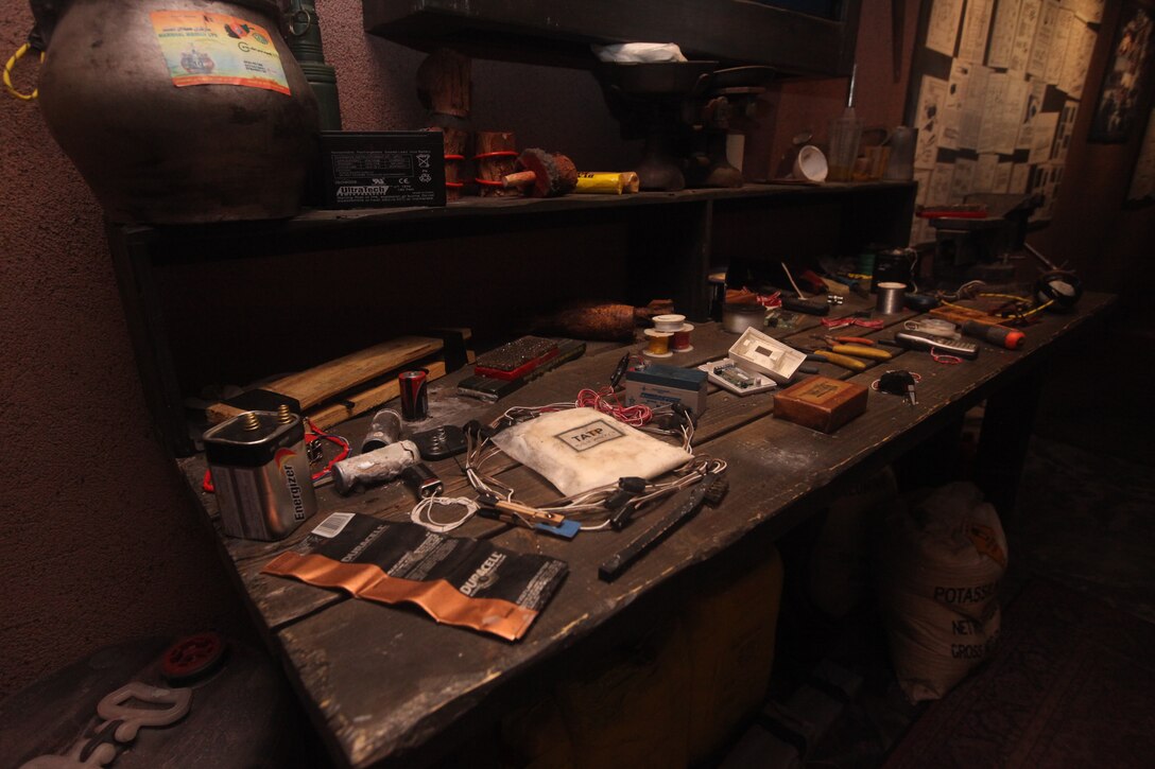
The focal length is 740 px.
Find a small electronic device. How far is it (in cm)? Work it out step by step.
Position in the image: (515, 383)
Endpoints: (458, 391), (585, 344)
Size in pixels = √((585 - 458)² + (391 - 344)²) = 135 px
Actual size ≈ 17.0 cm
Depth = focal length · actual size / size in pixels = 740 · 17.0 / 135 = 93.2 cm
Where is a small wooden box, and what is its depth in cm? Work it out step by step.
Position in the image: (821, 403)
Endpoints: (774, 405), (865, 401)
Size in pixels = √((865 - 774)² + (405 - 401)²) = 91 px
Actual size ≈ 10.2 cm
Depth = focal length · actual size / size in pixels = 740 · 10.2 / 91 = 82.9 cm
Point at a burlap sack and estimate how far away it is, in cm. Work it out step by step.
Position in the image: (942, 589)
Endpoints: (928, 698), (955, 483)
Size in pixels = √((955 - 928)² + (698 - 483)²) = 217 px
Actual size ≈ 32.7 cm
Depth = focal length · actual size / size in pixels = 740 · 32.7 / 217 = 111.5 cm
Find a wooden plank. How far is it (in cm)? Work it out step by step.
Position in the image: (342, 373)
Endpoints: (210, 417), (438, 341)
Size in pixels = √((438 - 210)² + (417 - 341)²) = 240 px
Actual size ≈ 28.8 cm
Depth = focal length · actual size / size in pixels = 740 · 28.8 / 240 = 88.8 cm
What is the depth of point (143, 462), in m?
0.892
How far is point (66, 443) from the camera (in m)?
0.838
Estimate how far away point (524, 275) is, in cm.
121.9
